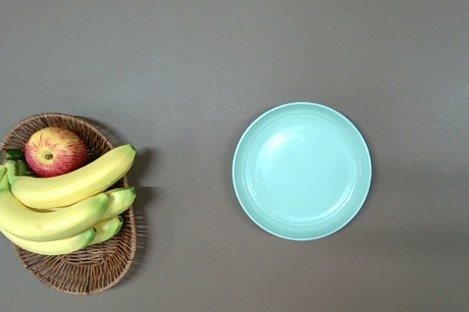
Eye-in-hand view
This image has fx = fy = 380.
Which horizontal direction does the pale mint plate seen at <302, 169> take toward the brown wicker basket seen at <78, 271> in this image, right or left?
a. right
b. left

b

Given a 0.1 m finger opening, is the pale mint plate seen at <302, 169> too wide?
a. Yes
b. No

a

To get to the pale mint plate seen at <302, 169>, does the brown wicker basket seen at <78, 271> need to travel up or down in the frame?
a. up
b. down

a

